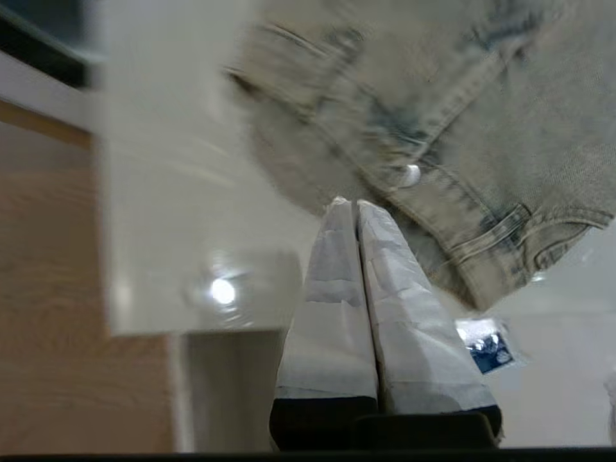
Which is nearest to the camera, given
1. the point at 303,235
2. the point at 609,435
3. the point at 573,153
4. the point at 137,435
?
the point at 573,153

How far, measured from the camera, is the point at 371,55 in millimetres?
296

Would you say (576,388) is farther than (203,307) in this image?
Yes

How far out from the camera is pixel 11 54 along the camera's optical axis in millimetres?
605

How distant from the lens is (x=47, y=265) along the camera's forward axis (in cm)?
115.3

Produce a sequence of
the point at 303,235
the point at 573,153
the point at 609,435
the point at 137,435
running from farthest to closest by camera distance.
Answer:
1. the point at 137,435
2. the point at 609,435
3. the point at 303,235
4. the point at 573,153

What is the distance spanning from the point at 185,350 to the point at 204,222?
0.485 feet

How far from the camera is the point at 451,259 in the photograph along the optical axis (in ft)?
1.04

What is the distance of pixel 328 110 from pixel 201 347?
321mm

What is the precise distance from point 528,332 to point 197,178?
431mm

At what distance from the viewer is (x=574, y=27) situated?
0.965 feet

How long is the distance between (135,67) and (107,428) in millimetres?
987

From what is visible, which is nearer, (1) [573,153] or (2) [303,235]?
(1) [573,153]

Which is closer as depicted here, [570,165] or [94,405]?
[570,165]

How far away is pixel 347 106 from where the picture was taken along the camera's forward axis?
290 mm

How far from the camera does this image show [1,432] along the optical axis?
114.9 cm

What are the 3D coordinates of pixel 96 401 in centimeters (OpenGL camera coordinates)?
(-54.5, -44.1, -108.4)

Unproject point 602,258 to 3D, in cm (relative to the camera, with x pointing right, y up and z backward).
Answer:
(22.9, -2.1, -31.7)

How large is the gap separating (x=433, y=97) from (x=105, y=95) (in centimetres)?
33.2

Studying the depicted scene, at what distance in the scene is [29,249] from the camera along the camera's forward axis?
3.850 feet

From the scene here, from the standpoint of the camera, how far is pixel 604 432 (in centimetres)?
48.4

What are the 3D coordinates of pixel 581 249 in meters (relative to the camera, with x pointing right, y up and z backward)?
(0.215, -0.015, -0.321)

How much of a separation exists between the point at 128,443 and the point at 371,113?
1105 millimetres
